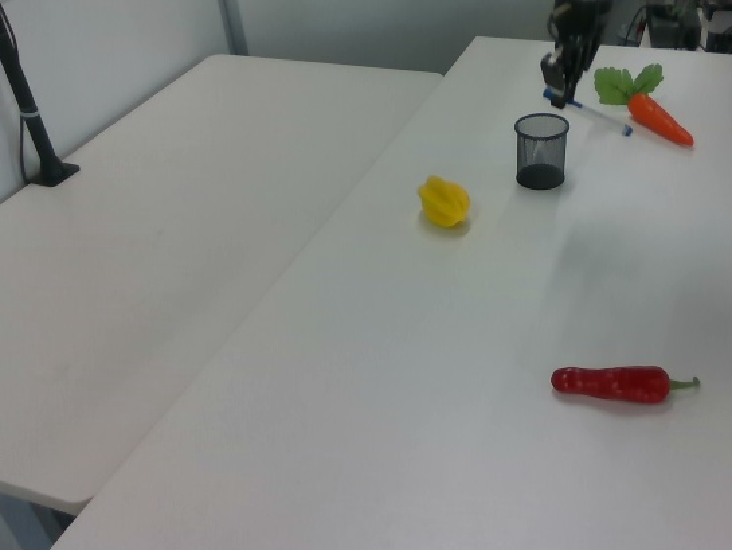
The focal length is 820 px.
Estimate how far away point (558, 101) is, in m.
1.169
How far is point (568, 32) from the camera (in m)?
1.080
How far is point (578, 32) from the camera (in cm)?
107.6
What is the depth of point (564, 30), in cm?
108.1
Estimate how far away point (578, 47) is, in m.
1.106
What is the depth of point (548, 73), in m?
1.114
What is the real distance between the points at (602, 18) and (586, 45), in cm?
5.9
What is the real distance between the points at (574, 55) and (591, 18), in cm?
6.5
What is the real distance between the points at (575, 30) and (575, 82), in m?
0.111
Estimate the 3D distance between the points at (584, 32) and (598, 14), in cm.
2.9
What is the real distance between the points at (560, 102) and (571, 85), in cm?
3.0
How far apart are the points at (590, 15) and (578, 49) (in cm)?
5.7
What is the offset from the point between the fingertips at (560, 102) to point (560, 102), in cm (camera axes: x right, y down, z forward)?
-0.3, 0.4, -2.0
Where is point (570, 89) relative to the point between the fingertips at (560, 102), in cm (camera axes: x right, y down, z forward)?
1.2, -1.7, -1.1
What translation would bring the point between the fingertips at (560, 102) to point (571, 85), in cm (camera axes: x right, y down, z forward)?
1.3, -2.2, -1.6
